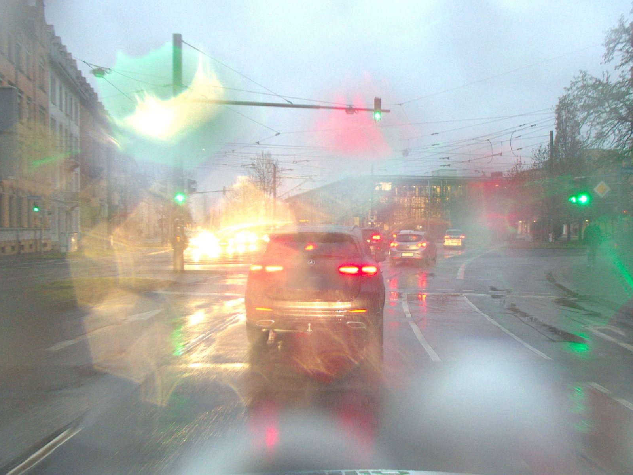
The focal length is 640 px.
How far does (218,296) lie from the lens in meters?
7.57

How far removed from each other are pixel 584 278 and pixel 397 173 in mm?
15746

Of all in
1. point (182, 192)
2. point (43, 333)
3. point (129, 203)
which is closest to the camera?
point (43, 333)

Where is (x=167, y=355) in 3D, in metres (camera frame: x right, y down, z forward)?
(-1.80, 1.36, 7.74)

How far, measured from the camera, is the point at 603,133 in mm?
24279

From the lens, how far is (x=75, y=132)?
6431 cm

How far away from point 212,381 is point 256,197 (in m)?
2.12

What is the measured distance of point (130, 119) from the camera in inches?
2005

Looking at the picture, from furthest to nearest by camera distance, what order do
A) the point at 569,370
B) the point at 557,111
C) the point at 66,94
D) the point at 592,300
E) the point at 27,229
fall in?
the point at 66,94
the point at 27,229
the point at 557,111
the point at 592,300
the point at 569,370

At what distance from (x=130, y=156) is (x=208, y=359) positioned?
4382 cm

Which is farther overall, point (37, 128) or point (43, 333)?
point (37, 128)

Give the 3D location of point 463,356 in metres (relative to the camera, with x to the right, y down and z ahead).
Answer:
(1.87, 1.45, 8.12)

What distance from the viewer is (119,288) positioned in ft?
48.7

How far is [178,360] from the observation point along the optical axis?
7476 millimetres

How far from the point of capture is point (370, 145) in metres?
7.57

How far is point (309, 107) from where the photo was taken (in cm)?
2403

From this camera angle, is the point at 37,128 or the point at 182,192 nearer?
the point at 182,192

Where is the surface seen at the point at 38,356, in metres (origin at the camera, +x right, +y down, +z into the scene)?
(-3.31, 1.35, 7.66)

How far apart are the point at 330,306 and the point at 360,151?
1801 millimetres

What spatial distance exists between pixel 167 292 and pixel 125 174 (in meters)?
37.3

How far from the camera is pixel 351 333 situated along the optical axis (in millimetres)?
7551

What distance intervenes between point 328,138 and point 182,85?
16104 mm

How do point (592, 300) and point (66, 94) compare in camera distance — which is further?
point (66, 94)
